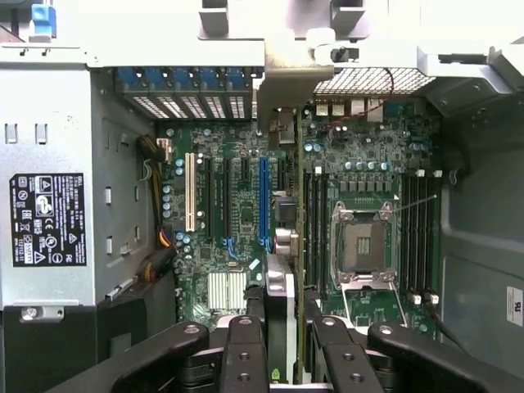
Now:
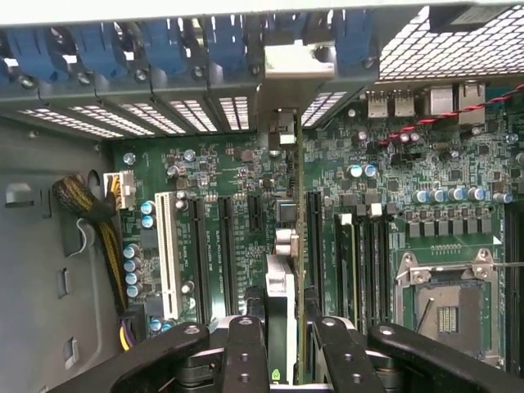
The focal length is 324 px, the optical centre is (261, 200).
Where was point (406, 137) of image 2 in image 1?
[339, 128]
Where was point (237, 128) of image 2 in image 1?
[237, 117]
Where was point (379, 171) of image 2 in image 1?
[323, 149]
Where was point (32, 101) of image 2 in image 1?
[144, 92]
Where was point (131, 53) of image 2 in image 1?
[192, 74]
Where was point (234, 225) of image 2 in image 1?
[232, 177]
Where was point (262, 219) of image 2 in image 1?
[249, 174]
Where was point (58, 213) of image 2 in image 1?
[136, 155]
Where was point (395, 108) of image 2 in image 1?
[332, 110]
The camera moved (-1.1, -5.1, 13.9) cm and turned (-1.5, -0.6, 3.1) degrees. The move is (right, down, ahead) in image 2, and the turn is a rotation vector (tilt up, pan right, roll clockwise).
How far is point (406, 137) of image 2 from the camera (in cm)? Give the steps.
In image 1: (339, 128)
Lens distortion: small
With the camera's turn undone = (339, 128) rotated by (1.5, 0.6, -3.1) degrees = (339, 115)
Parallax in x = 339 - 406 = -67 px
Pixels from centre = 339 - 261 = 78 px
Depth = (focal length * move right - pixels from centre * move ahead) / parallax = (324 * (-1.1) - 78 * 13.9) / (-67) = (-356.4 - 1084.2) / (-67) = -1440.6 / (-67) = 21.5 cm
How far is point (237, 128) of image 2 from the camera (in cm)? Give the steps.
In image 1: (237, 117)
Lens distortion: small
With the camera's turn undone = (237, 117) rotated by (1.5, 0.6, -3.1) degrees = (236, 109)
Parallax in y = 109 - 128 = -19 px
Pixels from centre = 109 - 200 = -91 px
Depth = (focal length * move down - pixels from centre * move ahead) / parallax = (324 * (-5.1) - (-91) * 13.9) / (-19) = (-1652.4 - (-1264.9)) / (-19) = -387.5 / (-19) = 20.4 cm
